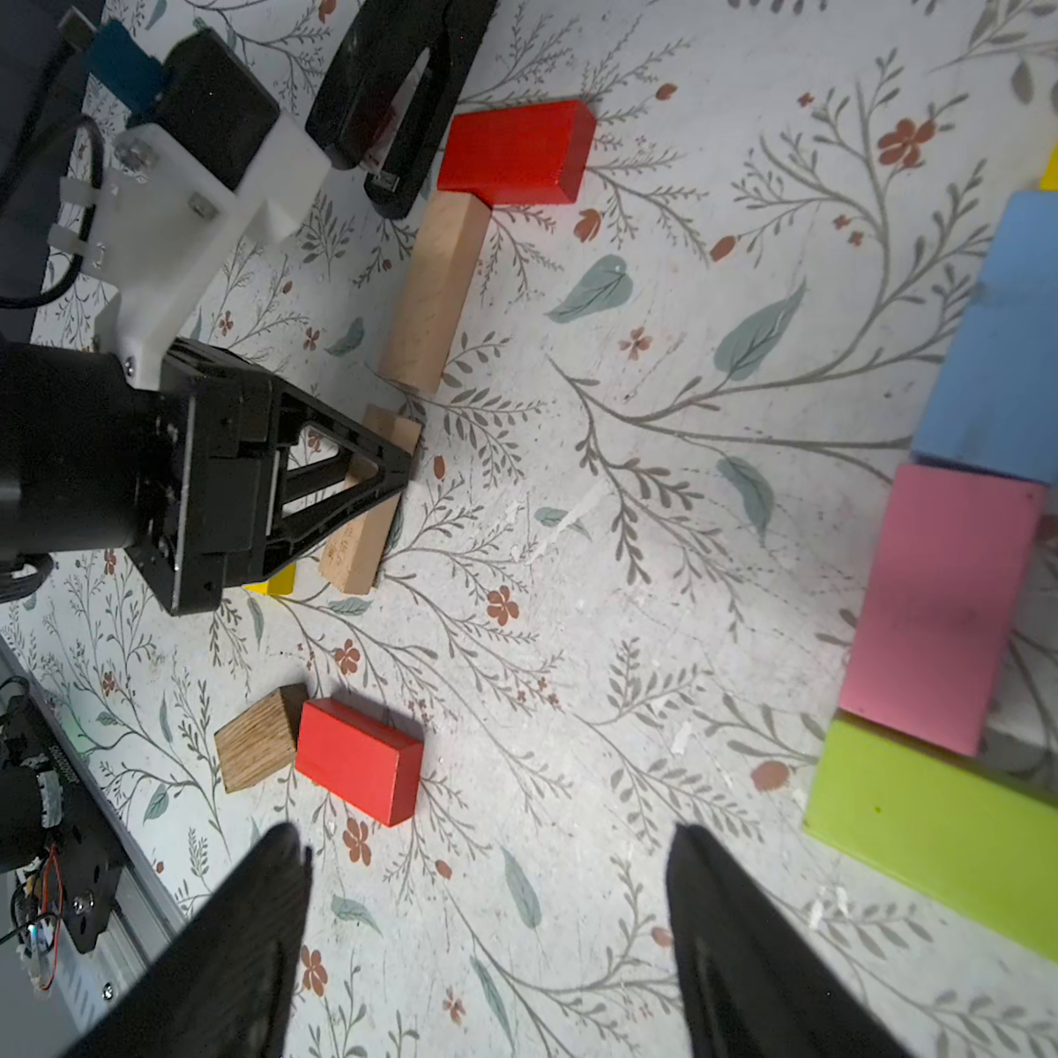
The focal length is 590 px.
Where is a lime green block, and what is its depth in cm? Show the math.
Position in the image: (1031, 865)
Edge pixels: (950, 907), (1013, 780)
Span in pixels = sqrt((1013 - 950)**2 + (907 - 780)**2) = 142 px
Actual span ~ 3.1 cm
Depth = focal length * actual span / span in pixels = 590 * 3.1 / 142 = 12.9 cm
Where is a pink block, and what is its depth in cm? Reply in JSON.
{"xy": [961, 519], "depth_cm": 14.1}
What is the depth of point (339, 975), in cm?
26.1
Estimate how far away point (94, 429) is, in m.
0.154
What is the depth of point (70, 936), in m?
0.380
